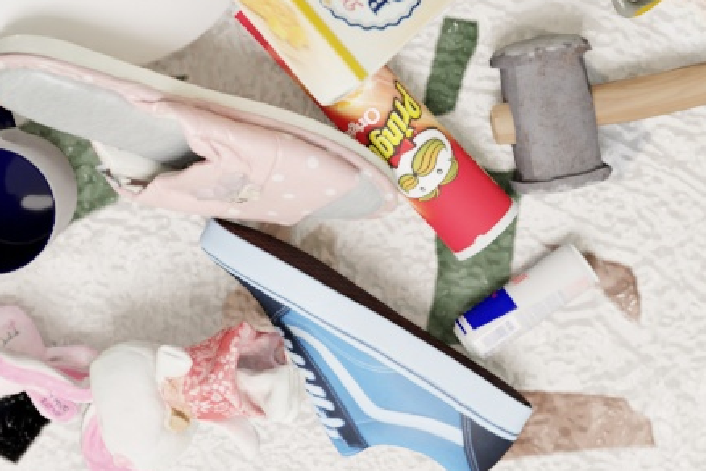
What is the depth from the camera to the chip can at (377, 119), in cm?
93.8
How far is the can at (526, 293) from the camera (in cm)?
95.4
